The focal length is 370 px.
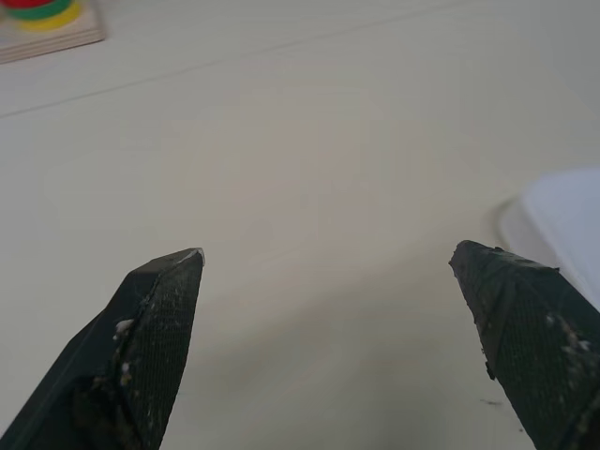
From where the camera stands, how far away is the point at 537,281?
71mm

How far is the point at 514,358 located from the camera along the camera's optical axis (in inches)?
2.94

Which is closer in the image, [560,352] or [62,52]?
[560,352]

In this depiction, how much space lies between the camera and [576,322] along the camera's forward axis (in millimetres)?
61

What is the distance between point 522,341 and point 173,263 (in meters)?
0.074

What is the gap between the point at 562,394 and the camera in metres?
0.062

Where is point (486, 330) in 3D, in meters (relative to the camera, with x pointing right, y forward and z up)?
(0.043, 0.085, -0.024)

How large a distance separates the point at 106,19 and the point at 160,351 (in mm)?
359

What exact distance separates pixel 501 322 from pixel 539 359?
0.040ft

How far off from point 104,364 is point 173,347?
2.2 centimetres

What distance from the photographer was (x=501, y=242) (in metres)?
0.179

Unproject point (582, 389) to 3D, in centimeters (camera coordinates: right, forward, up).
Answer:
(4.5, 5.9, -2.6)

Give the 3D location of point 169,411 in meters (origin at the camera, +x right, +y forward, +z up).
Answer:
(-0.026, 0.075, -0.037)

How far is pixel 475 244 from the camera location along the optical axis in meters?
0.096

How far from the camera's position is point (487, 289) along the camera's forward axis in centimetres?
8.5

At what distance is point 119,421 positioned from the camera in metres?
0.059

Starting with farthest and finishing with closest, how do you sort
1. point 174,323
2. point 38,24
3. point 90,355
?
point 38,24
point 174,323
point 90,355

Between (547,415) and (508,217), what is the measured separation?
143 millimetres

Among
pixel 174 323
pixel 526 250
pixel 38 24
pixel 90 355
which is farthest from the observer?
pixel 38 24

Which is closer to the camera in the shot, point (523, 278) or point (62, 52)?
point (523, 278)

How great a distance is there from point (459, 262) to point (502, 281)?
0.020 m

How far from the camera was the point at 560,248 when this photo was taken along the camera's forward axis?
0.178m

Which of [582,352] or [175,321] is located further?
[175,321]
